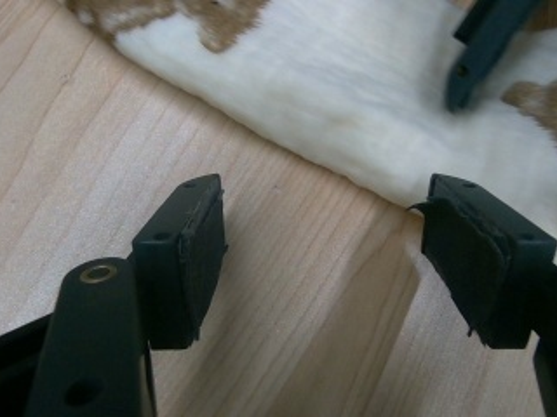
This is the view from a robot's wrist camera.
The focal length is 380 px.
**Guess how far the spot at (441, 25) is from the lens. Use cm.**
11.2 cm

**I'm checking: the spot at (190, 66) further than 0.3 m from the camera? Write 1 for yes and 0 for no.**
0

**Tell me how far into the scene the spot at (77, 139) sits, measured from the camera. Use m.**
0.116 m

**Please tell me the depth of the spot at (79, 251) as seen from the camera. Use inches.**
4.2 in

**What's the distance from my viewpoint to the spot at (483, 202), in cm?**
7.5 cm

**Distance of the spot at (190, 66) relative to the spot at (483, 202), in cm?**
9.1 cm

